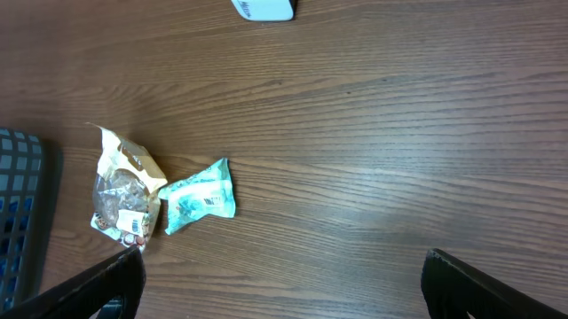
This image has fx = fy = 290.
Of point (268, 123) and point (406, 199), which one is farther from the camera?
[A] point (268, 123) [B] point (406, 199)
A
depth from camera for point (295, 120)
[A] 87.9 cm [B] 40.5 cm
B
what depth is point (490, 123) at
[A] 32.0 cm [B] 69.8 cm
A
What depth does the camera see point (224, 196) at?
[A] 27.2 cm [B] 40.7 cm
B
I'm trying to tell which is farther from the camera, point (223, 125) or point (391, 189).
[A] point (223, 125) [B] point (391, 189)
A
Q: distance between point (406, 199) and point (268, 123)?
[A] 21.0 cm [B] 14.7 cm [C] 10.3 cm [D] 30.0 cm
A
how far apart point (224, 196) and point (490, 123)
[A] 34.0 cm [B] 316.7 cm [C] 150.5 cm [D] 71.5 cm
A
